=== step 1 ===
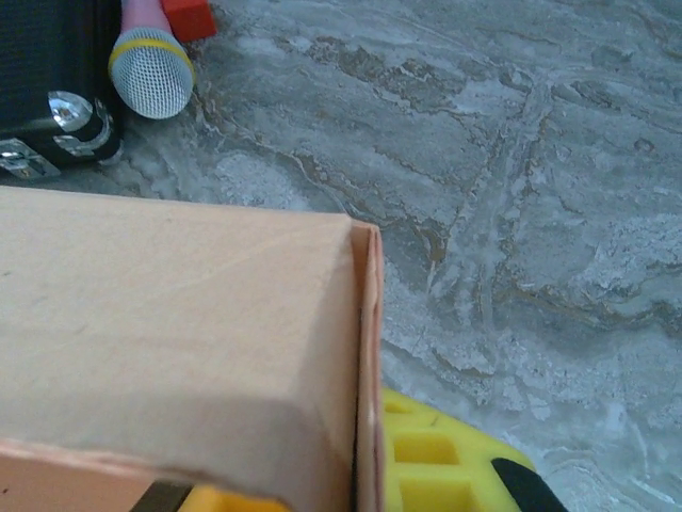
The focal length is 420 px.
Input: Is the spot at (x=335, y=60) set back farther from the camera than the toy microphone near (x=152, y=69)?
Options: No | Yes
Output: Yes
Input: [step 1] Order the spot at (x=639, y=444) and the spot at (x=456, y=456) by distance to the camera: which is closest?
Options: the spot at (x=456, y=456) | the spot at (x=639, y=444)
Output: the spot at (x=456, y=456)
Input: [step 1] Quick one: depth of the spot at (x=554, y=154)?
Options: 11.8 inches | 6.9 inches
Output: 11.8 inches
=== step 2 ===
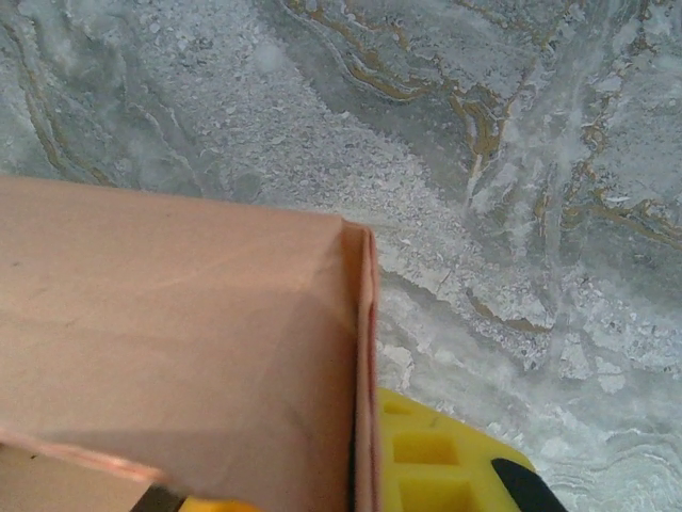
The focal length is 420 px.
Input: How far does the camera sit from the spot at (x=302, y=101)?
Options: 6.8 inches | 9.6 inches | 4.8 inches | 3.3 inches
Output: 6.8 inches
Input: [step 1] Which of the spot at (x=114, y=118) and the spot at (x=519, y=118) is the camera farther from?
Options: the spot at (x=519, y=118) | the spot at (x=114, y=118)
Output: the spot at (x=519, y=118)
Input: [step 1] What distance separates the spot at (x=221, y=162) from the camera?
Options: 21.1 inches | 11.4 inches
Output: 11.4 inches
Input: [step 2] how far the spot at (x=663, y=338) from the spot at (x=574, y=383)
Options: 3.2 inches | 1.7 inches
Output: 1.7 inches
